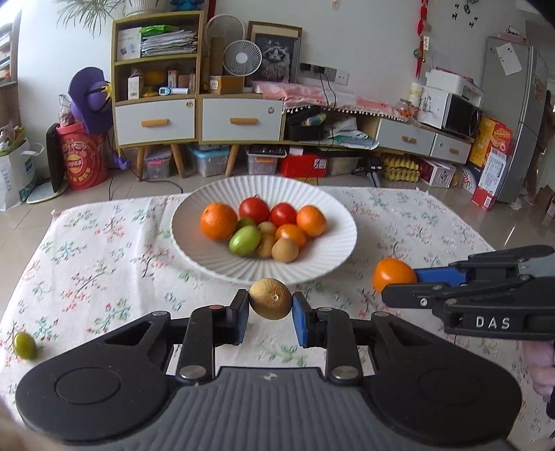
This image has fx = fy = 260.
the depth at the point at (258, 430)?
40 millimetres.
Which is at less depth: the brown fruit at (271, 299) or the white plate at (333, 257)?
The brown fruit.
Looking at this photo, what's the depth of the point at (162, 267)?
264 millimetres.
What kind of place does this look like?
a room in a home
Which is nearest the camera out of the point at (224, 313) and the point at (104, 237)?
The point at (224, 313).
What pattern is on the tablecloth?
small scattered floral print
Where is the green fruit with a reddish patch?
It is in the white bowl with the other fruit.
